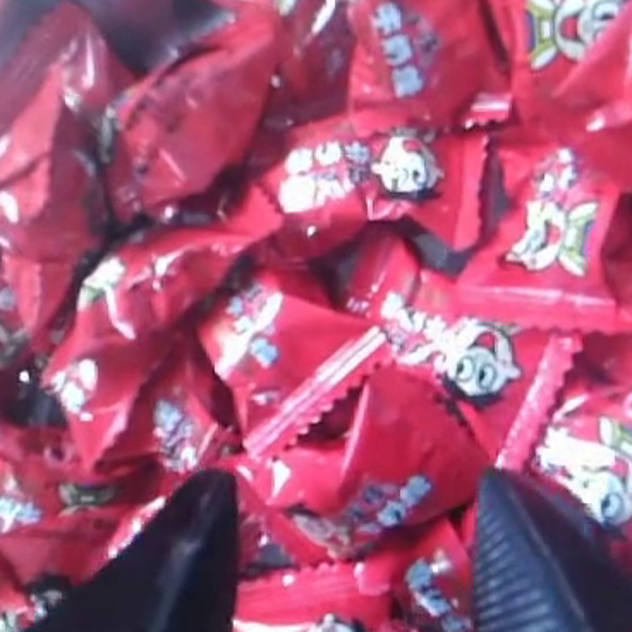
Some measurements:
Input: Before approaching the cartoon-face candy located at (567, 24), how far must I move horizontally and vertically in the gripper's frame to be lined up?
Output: Right: 3.0 centimeters, then up: 6.7 centimeters.
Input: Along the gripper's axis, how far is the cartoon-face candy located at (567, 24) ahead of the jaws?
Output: About 2.6 centimeters.
